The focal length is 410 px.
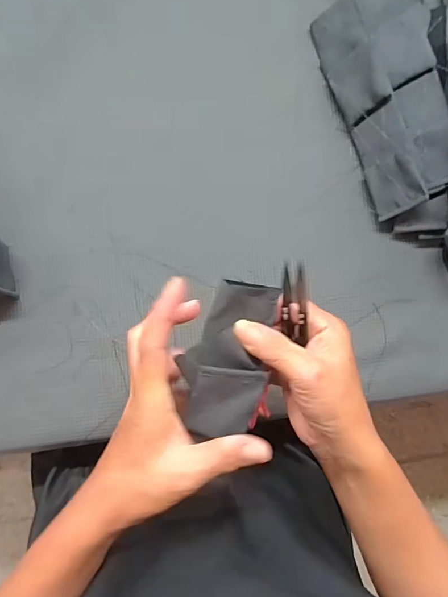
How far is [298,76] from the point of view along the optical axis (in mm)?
434

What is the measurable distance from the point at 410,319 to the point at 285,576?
0.880 feet

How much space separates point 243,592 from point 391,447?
3.718 ft

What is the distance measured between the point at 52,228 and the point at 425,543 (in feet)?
1.285

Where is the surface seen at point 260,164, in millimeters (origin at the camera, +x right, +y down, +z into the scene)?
(35, -125, 424)

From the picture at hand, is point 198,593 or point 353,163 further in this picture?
point 353,163

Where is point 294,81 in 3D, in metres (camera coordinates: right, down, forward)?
(0.068, -0.205, 0.434)

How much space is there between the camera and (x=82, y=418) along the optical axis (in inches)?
14.45

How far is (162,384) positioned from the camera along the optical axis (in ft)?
0.755

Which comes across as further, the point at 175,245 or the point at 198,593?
the point at 175,245

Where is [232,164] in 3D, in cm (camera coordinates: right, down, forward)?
(0.8, -12.5, 42.3)

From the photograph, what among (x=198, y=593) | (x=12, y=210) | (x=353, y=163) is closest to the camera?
(x=198, y=593)

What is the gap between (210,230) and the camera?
0.408 metres

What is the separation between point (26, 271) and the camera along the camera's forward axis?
0.375 metres

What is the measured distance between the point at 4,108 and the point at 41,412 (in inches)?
11.02

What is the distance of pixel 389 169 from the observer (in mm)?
398

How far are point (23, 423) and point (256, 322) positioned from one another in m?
0.255

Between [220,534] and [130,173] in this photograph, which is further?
[130,173]

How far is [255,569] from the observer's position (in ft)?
0.804

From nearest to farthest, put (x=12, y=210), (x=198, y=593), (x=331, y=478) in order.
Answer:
(x=198, y=593) < (x=331, y=478) < (x=12, y=210)

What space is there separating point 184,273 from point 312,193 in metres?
0.149

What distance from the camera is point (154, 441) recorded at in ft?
0.725

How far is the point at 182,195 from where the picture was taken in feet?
1.345
